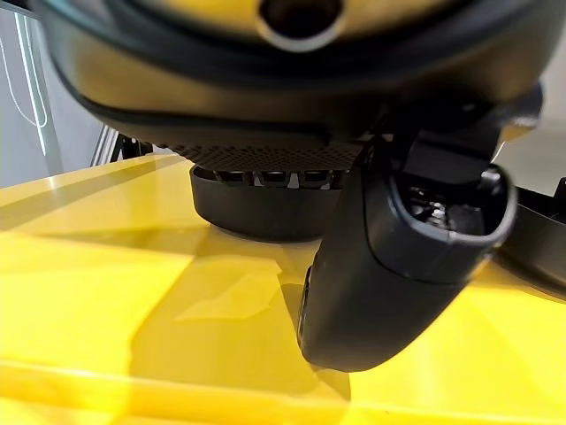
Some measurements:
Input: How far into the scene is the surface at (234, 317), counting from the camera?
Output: ~11.6 cm.
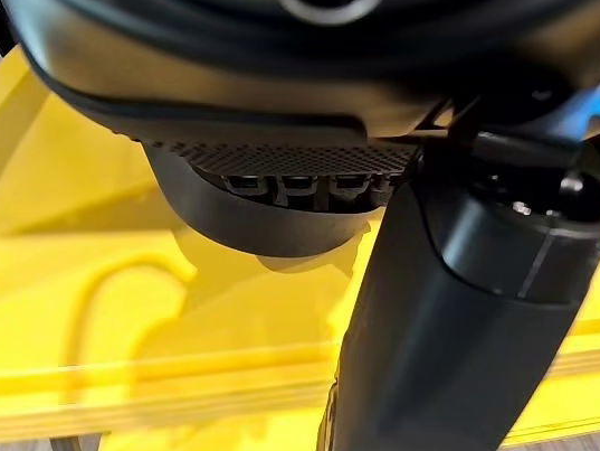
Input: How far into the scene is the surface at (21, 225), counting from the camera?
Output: ~22.2 cm.
